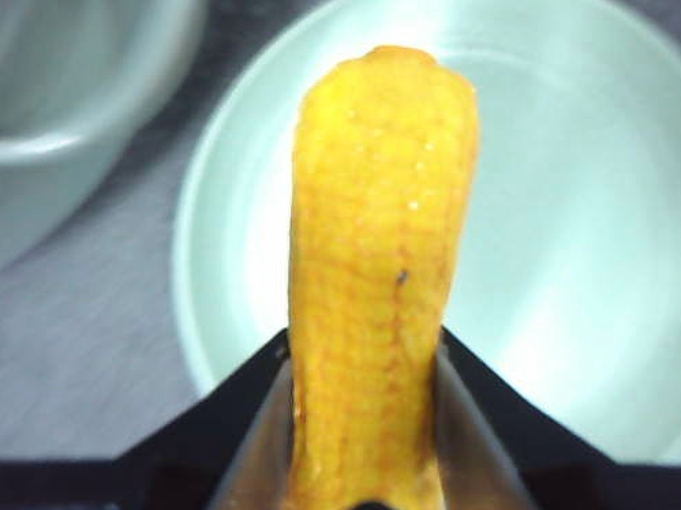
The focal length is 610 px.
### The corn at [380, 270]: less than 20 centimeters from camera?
Yep

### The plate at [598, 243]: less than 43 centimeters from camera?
Yep

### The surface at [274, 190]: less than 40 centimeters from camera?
Yep

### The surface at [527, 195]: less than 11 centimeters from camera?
Nope

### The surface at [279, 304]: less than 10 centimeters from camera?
Nope

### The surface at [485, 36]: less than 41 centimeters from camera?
Yep

